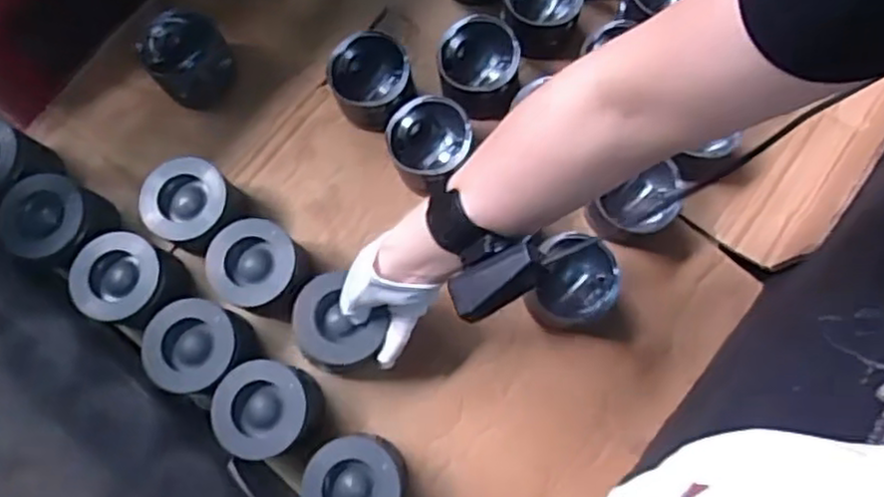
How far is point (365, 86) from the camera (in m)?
0.74
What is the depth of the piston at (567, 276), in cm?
70.7
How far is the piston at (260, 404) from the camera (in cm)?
66.1
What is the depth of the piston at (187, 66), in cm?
79.0
